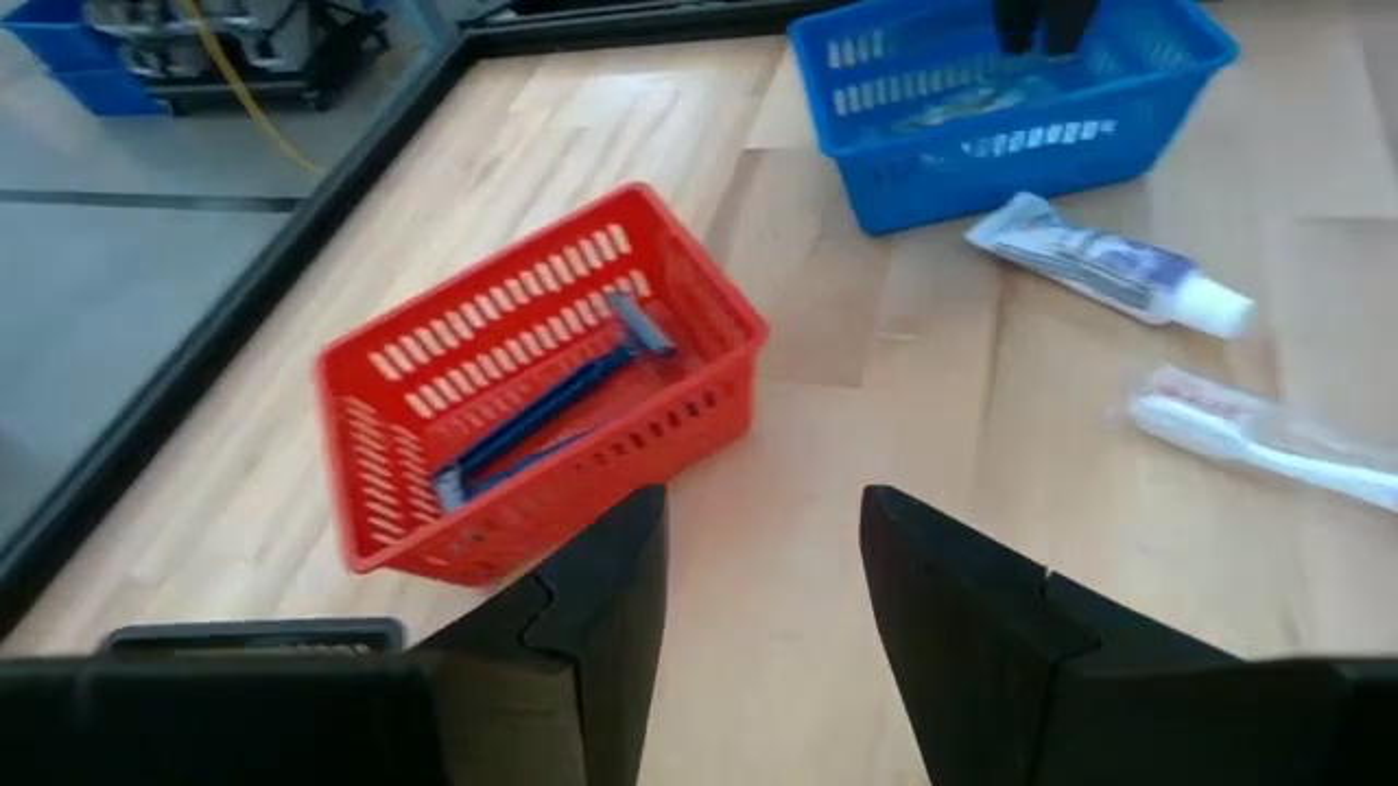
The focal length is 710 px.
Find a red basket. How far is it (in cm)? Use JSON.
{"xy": [536, 394], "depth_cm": 31.3}
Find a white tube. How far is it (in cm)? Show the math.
Position in the image: (1104, 258)
Edges: (991, 215), (1248, 325)
Span in the image = sqrt((1248 - 991)**2 + (325 - 215)**2) = 280 px
Actual span ~ 10.0 cm
Depth = focal length * actual span / span in the image = 710 * 10.0 / 280 = 25.4 cm
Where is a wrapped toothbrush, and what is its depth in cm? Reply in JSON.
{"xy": [1265, 437], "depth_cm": 22.0}
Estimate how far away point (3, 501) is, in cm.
168.7
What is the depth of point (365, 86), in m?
2.533
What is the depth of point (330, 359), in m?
0.277
